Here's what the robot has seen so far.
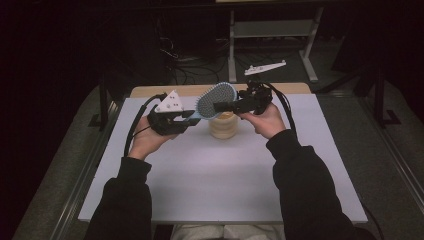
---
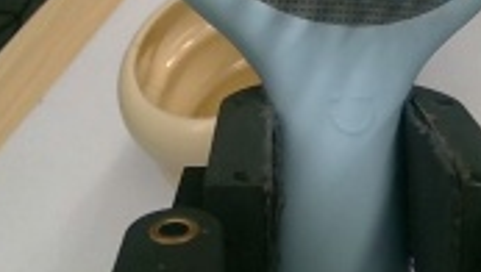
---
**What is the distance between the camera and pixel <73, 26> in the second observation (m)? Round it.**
0.48

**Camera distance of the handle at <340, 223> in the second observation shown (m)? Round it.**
0.09

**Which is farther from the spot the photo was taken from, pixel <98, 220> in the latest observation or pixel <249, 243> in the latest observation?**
pixel <98, 220> in the latest observation

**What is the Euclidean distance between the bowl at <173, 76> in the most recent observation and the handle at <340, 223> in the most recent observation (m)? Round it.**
0.21

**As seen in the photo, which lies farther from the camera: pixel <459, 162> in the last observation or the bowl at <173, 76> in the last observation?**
bowl at <173, 76> in the last observation

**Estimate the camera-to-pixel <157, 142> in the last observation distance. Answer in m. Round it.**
0.24

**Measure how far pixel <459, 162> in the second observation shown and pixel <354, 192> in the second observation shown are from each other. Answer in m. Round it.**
0.02

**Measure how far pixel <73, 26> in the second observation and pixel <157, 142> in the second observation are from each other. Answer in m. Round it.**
0.28

